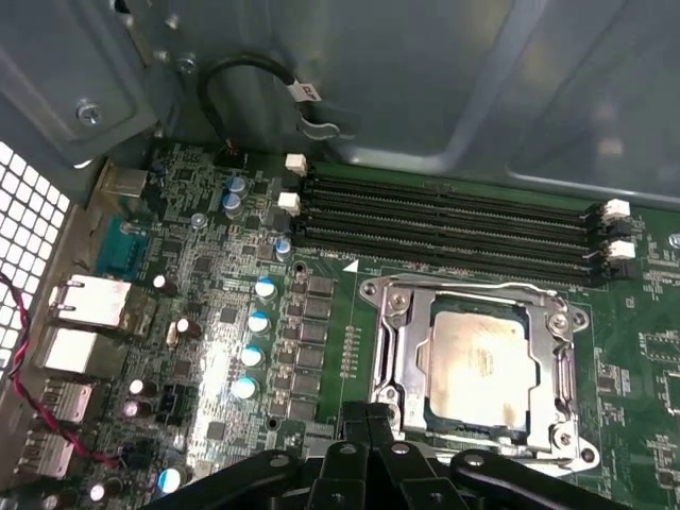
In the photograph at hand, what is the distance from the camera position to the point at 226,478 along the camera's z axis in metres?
0.094

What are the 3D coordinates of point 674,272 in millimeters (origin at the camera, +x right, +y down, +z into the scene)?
(159, 6, 197)

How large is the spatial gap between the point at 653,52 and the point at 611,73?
0.040ft

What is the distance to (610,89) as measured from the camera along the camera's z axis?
0.147 m

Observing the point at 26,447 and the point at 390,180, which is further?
the point at 390,180

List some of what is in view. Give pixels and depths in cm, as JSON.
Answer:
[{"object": "cover", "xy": [560, 375], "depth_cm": 17.3}, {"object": "cpu", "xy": [476, 354], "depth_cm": 17.2}]

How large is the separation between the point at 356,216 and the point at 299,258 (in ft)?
0.109

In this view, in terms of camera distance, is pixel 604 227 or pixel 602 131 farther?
pixel 604 227

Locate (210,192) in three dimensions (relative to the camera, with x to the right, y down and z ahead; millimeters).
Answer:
(-60, -32, 200)

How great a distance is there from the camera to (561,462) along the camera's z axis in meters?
0.163

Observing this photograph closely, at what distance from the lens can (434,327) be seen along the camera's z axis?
0.576ft

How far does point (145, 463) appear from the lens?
156mm

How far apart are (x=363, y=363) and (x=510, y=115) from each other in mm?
116

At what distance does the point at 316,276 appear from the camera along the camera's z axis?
18.5 cm

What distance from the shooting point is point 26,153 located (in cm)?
13.1

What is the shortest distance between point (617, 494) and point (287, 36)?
0.701ft

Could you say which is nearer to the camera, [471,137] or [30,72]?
[30,72]

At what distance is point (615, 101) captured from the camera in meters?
0.152
